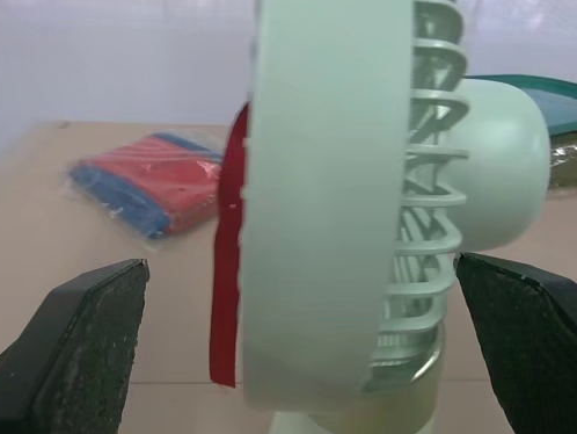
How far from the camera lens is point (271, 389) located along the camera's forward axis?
7.1cm

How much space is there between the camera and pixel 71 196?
1.355ft

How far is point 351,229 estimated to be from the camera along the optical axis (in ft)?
0.203

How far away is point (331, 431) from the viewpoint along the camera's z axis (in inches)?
6.38

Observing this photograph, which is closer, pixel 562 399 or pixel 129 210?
pixel 562 399

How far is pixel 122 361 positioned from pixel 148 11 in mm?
638

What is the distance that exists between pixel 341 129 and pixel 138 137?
0.523m

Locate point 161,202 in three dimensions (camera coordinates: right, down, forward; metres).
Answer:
(-0.102, -0.012, 0.368)

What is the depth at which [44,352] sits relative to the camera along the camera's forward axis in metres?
0.060

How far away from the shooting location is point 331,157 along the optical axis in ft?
0.201

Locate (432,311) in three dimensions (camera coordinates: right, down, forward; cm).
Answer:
(2.9, 1.9, 9.2)

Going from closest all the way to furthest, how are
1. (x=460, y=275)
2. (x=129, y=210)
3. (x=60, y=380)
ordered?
(x=60, y=380), (x=460, y=275), (x=129, y=210)

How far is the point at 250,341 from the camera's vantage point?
0.066 meters

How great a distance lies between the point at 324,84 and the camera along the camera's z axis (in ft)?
0.204

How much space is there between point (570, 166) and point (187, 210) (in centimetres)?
37.5

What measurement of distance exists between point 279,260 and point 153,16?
2.142ft

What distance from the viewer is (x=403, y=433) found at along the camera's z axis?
0.164 meters

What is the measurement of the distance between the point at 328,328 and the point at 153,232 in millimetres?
304

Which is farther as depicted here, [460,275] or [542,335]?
[460,275]

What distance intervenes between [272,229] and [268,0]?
1.22 inches

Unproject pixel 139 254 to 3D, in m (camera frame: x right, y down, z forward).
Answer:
(-0.114, 0.029, 0.349)

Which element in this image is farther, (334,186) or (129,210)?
(129,210)

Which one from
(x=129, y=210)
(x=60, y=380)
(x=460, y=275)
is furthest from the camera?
(x=129, y=210)
